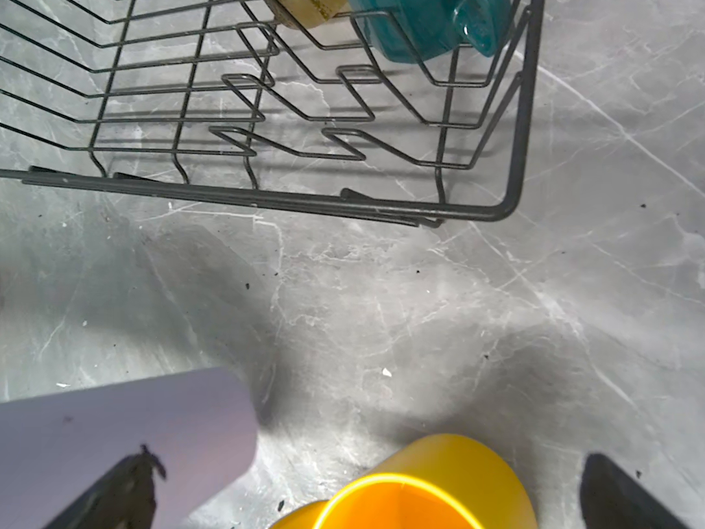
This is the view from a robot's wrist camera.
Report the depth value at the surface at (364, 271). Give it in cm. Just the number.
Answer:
29.1
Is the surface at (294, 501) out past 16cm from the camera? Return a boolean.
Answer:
True
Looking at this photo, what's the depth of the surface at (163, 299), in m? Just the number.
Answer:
0.363
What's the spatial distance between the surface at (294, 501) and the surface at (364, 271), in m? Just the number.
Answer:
0.142
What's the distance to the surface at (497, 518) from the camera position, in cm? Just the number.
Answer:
16.7
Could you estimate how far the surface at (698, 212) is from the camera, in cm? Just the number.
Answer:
21.8
